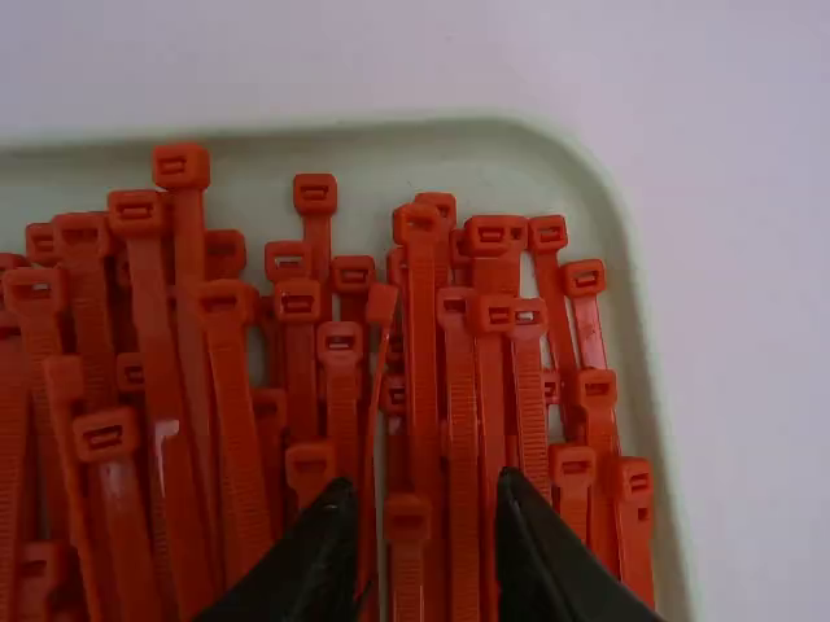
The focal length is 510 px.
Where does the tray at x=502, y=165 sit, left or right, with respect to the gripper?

Right.

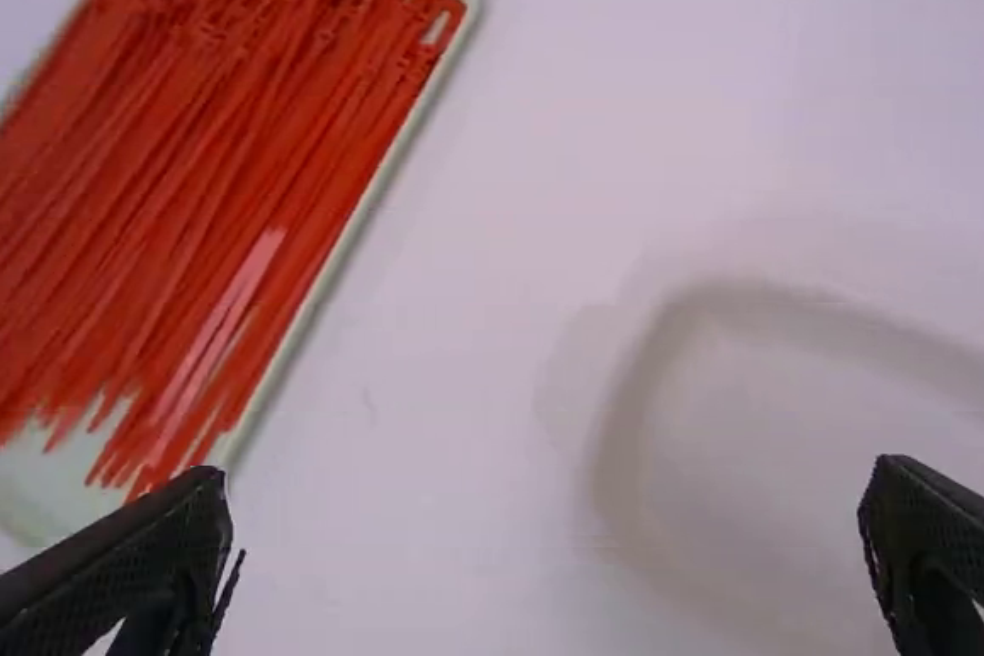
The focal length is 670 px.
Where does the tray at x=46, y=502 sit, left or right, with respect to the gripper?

Left.

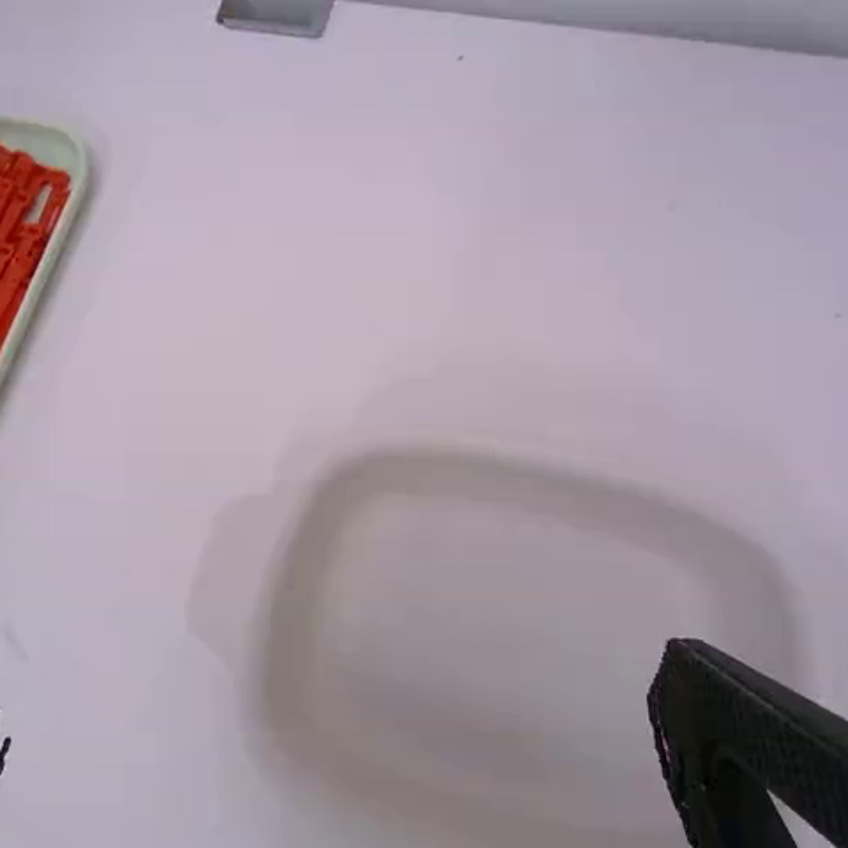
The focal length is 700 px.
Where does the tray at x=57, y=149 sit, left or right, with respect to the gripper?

Left.

